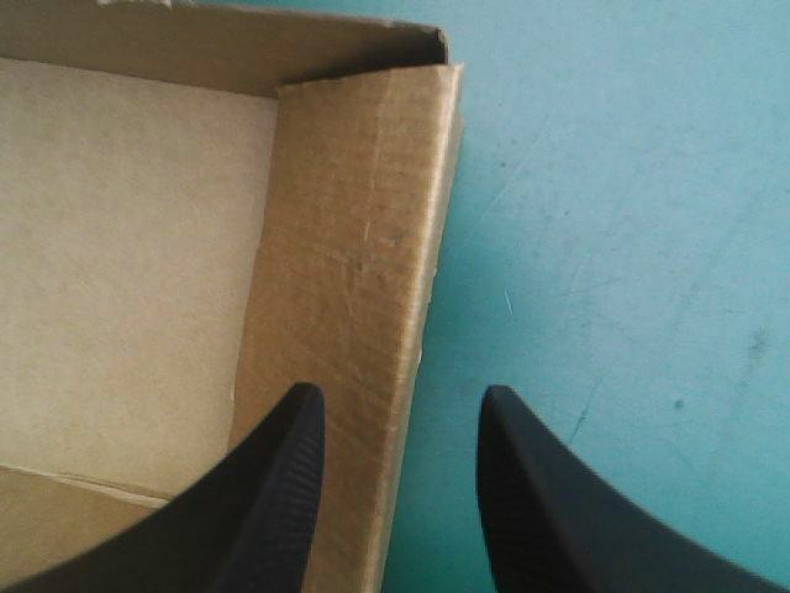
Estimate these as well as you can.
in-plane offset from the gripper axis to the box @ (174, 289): Left by 9.3 centimetres; down by 2.5 centimetres.
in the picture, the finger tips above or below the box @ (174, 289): Below.
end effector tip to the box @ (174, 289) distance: 16.3 centimetres.
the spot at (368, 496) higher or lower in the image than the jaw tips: Lower.
